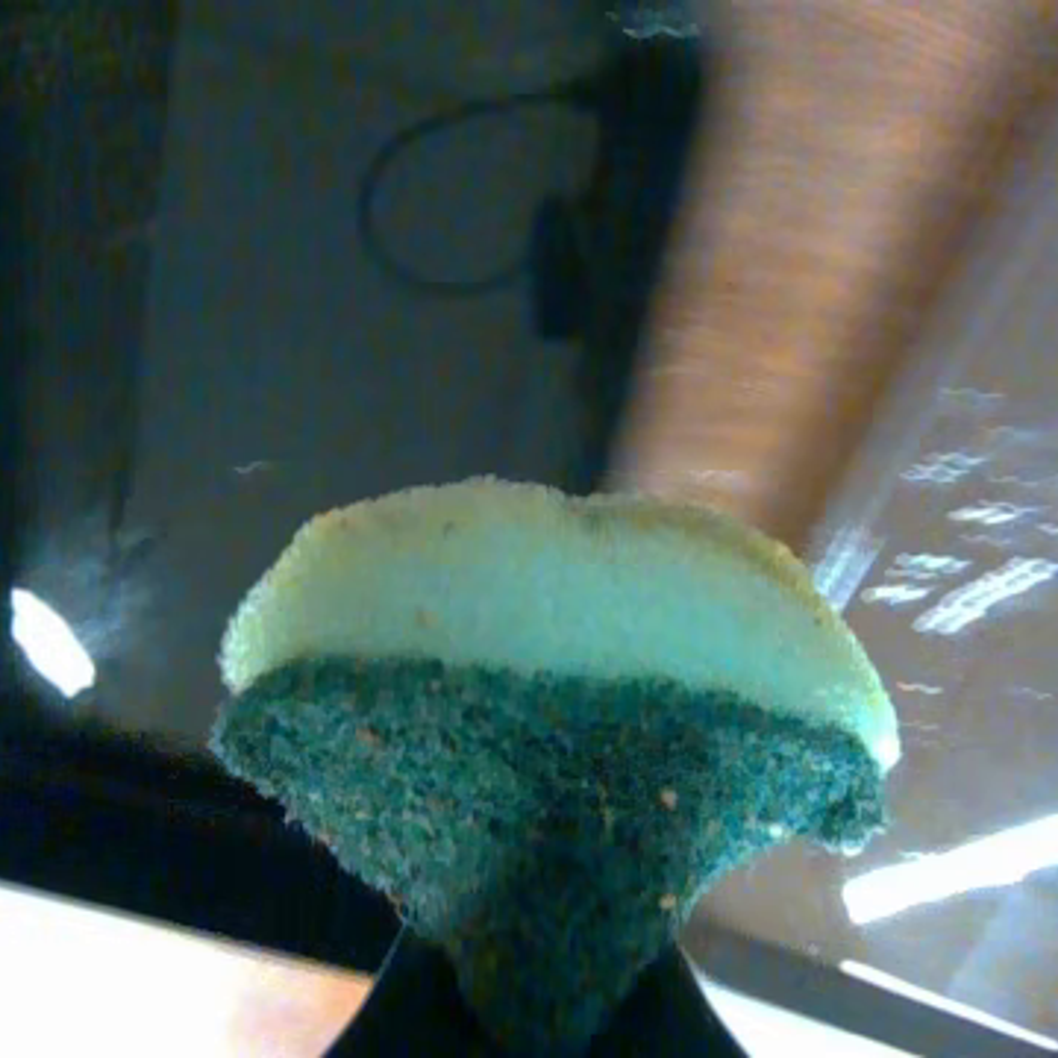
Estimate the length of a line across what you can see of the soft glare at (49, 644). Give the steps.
Actual size ≈ 3.2 cm
Opposite edges: (13, 608), (90, 685)
Size in the image = √((90 - 13)² + (685 - 608)²) = 109 px
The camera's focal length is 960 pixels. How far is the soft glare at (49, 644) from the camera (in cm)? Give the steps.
Depth = focal length · actual size / size in the image = 960 · 3.2 / 109 = 28.2 cm
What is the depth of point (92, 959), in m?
0.332
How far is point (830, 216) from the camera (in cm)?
22.0
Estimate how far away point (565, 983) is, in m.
0.064
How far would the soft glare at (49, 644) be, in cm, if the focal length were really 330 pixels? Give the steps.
Depth = focal length · actual size / size in the image = 330 · 3.2 / 109 = 9.7 cm
